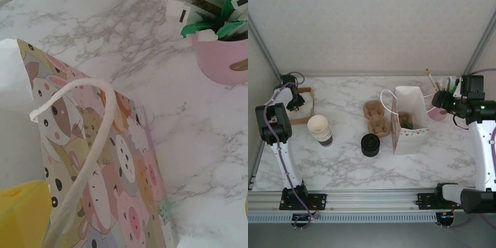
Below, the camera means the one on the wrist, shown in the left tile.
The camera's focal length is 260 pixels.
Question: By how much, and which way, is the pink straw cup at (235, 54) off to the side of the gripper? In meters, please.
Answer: Right by 0.091 m

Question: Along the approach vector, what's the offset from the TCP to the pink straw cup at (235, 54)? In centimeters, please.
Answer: 19.6 cm

